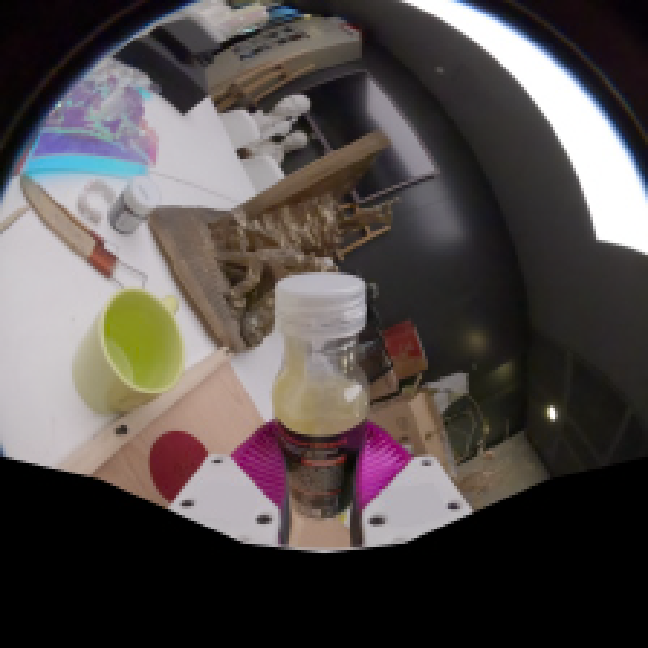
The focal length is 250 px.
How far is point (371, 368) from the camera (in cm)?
236.2
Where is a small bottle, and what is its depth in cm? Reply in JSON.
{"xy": [319, 391], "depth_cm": 9.6}
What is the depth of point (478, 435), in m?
2.988
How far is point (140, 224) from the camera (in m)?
0.246
